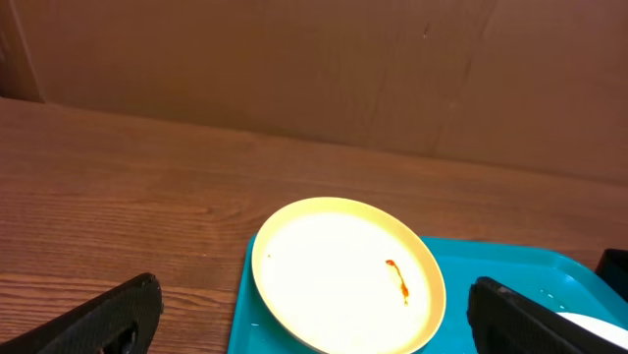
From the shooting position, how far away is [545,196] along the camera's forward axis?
0.594 meters

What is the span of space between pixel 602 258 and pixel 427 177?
26.3 centimetres

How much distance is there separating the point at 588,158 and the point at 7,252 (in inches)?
37.92

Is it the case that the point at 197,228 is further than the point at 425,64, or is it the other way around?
the point at 425,64

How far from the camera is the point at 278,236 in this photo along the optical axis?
332 millimetres

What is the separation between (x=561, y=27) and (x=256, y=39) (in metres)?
0.518

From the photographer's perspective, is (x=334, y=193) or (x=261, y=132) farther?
(x=261, y=132)

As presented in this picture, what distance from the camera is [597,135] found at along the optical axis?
65.2cm

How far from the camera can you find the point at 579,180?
0.697m

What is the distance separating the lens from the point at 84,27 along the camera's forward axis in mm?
511

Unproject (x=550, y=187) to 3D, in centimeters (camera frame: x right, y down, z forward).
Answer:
(47.4, 1.9, 63.6)

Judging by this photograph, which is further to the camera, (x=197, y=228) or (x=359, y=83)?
(x=359, y=83)

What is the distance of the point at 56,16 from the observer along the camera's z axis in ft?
1.648

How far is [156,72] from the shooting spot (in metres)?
0.553

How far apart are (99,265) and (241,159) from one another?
0.260 meters

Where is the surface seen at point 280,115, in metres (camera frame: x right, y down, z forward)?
(-0.067, -0.118, 0.603)

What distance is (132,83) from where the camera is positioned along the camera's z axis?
22.10 inches

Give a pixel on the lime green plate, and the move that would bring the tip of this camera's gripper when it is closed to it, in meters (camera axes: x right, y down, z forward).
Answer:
(345,275), offset (0.032, 0.066, 0.230)
